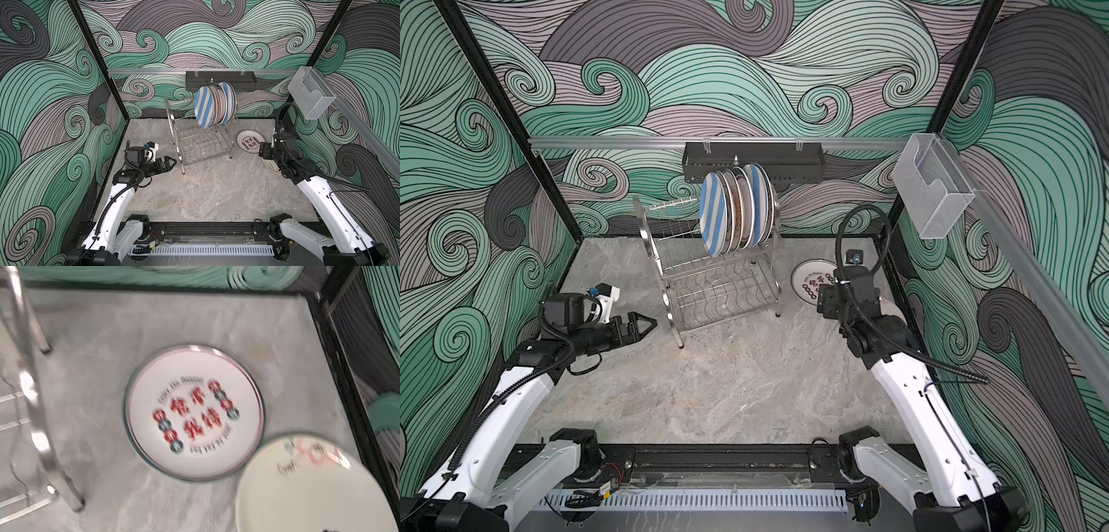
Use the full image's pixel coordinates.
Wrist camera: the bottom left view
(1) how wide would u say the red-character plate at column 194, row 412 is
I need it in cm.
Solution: ~19.6 cm
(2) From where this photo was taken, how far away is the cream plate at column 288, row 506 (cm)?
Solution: ~40.6 cm
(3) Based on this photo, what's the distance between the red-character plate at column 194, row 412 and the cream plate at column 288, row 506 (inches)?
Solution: ~6.5 in
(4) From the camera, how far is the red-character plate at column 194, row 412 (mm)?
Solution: ~462 mm
